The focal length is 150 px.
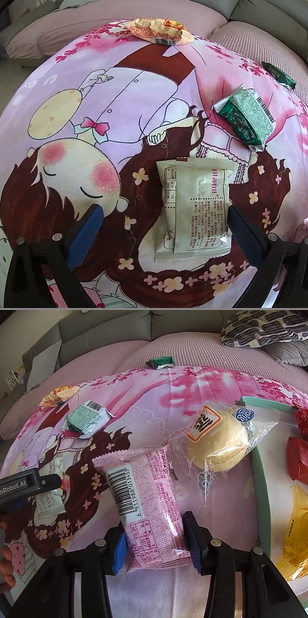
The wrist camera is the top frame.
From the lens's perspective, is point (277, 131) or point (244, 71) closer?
point (277, 131)

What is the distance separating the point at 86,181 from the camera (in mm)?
112

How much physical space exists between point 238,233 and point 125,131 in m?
0.119

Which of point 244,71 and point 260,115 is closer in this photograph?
point 260,115

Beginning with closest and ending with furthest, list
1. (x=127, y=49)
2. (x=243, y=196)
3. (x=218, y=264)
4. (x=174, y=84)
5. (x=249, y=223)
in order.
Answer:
(x=249, y=223) < (x=218, y=264) < (x=243, y=196) < (x=174, y=84) < (x=127, y=49)

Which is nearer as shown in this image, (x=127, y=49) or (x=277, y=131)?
(x=277, y=131)

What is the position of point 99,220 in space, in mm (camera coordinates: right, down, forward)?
(-41, 49, 98)

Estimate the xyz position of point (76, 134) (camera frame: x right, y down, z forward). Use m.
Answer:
(-0.070, -0.018, 0.119)

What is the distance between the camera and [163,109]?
13.4 cm

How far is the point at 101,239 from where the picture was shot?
0.100m

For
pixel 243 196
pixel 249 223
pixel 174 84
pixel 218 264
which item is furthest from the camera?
pixel 174 84

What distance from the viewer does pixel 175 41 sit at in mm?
164

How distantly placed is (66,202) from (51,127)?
7.3cm

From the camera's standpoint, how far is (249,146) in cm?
12.8

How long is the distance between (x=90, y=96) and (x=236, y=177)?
0.161 metres

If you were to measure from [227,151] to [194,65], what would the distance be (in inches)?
4.76

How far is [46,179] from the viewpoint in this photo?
0.108 metres

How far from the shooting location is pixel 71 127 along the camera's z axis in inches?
4.74

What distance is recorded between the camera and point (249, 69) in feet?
0.611

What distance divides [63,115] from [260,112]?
199 mm

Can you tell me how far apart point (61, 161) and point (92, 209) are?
0.174ft

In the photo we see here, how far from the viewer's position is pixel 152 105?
0.133 m

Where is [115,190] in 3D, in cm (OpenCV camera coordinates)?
(-3.1, 2.9, 11.5)
